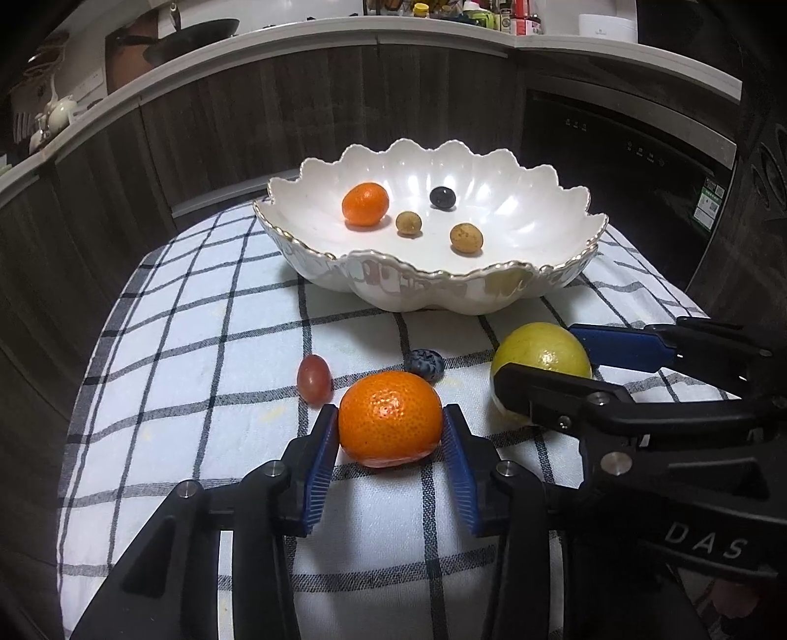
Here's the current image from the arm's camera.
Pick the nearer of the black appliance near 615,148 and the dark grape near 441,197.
The dark grape is closer.
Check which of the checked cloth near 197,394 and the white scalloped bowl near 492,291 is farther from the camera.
The farther one is the checked cloth.
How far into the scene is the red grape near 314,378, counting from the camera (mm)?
155 mm.
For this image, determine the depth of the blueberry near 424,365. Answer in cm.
Looks like 15.8 cm.
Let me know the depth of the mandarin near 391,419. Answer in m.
It's roughly 0.105 m from the lens.
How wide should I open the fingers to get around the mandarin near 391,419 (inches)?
I'd say 1.6 in.
